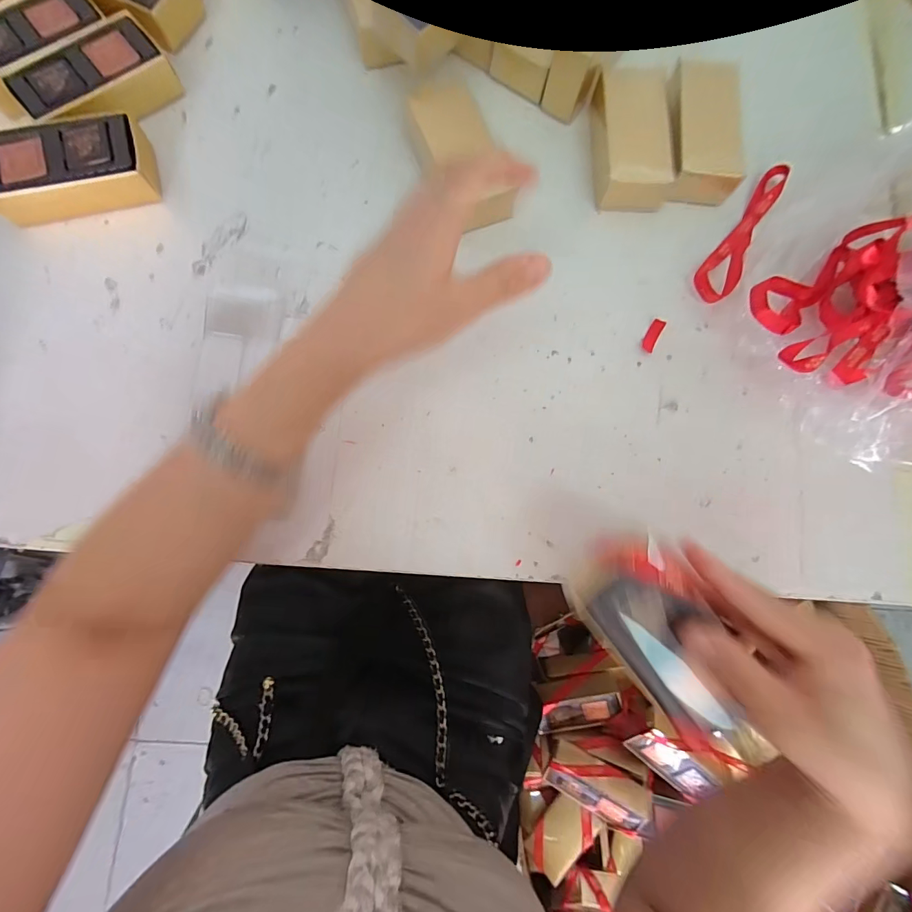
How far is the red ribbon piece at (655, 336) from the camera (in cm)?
34.8
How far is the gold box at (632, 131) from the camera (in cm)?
36.3
